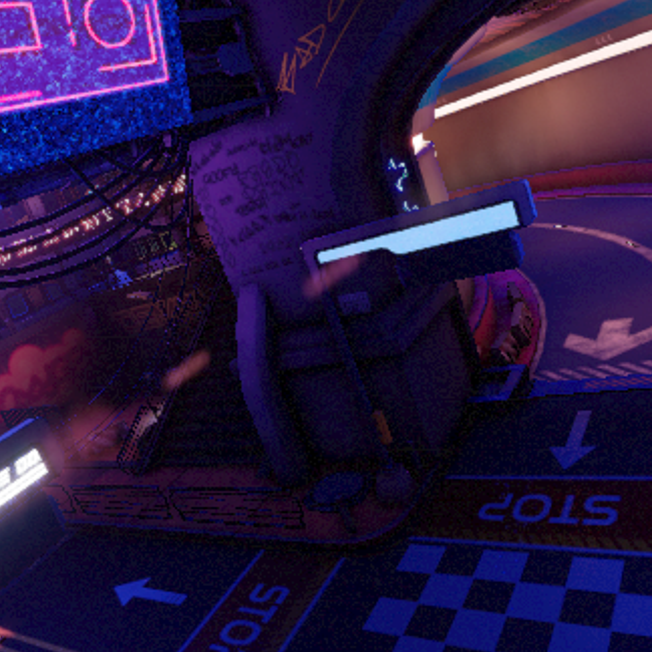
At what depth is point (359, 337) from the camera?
18.1 meters

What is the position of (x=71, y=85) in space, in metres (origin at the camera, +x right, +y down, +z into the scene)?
(-4.46, -4.18, 10.74)

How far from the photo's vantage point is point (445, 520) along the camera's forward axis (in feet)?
53.5

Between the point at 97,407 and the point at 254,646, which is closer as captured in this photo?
the point at 254,646

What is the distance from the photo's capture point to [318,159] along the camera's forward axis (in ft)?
55.6

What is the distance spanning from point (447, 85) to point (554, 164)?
34.9 ft

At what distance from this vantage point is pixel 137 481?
24.2 metres

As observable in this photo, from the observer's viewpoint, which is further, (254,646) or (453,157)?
(453,157)

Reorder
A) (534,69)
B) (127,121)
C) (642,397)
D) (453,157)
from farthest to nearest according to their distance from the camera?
(453,157), (534,69), (642,397), (127,121)

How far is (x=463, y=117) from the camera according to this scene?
5425cm

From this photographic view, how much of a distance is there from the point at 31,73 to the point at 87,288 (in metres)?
28.7

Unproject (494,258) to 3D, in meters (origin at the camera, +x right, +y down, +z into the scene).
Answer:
(3.33, -1.38, 13.69)

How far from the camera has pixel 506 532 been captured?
49.9ft

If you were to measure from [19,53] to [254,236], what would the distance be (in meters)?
9.67

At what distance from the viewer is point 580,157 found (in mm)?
46957

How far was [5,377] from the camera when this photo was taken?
105 feet

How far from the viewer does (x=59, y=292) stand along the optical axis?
120 feet

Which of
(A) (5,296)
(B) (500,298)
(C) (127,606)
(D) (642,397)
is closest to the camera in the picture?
(C) (127,606)

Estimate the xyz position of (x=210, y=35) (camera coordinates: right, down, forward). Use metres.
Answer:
(-2.89, -7.09, 15.49)

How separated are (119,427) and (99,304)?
10495 millimetres

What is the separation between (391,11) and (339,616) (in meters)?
13.4

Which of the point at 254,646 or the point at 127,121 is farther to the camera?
the point at 254,646

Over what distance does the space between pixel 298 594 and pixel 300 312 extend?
784cm
